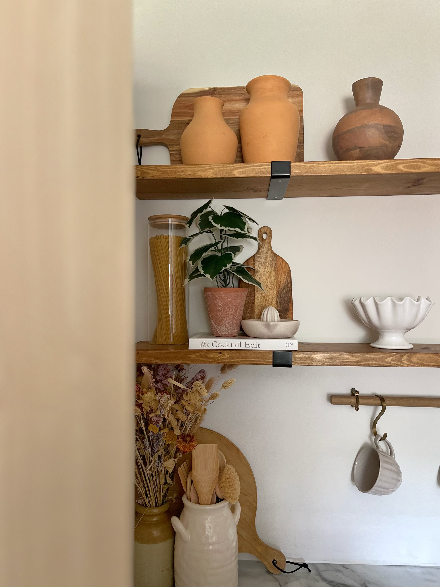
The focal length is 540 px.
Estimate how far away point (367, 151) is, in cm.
122.1
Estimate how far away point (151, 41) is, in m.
1.43
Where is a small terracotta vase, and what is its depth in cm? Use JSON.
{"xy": [269, 122], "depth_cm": 122.8}
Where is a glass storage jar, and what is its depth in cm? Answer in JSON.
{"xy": [167, 280], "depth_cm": 127.9}
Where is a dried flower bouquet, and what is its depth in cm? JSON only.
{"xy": [167, 423], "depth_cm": 122.6}
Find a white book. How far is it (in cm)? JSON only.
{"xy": [242, 343], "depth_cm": 120.7}
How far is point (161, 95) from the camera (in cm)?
142.3
